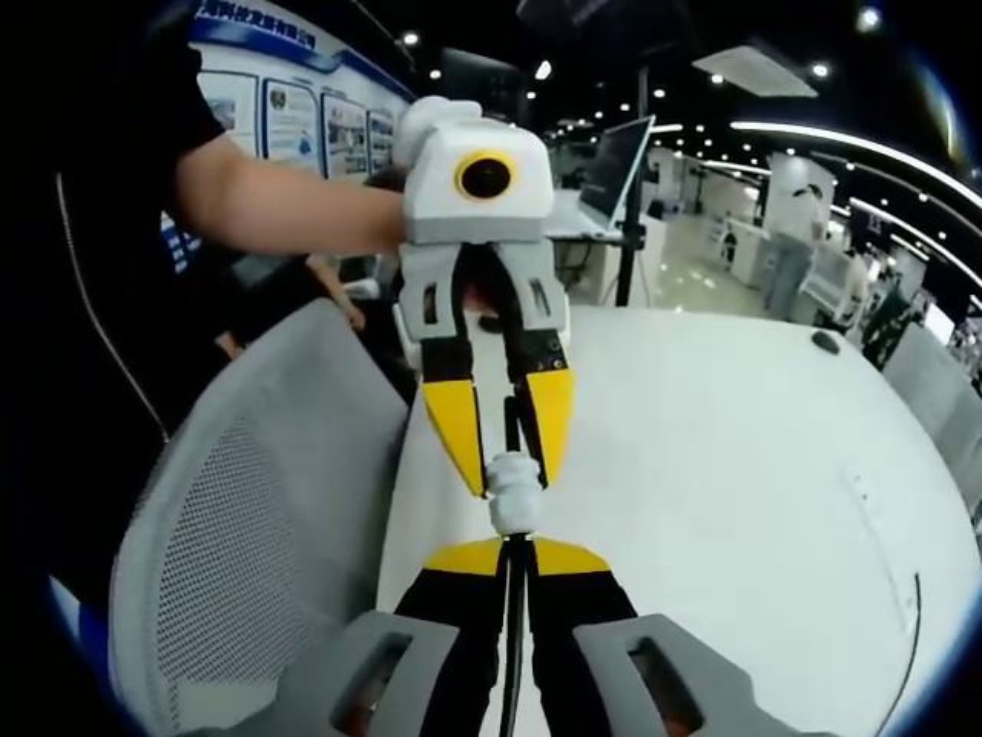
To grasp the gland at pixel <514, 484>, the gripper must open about 0.021 m.
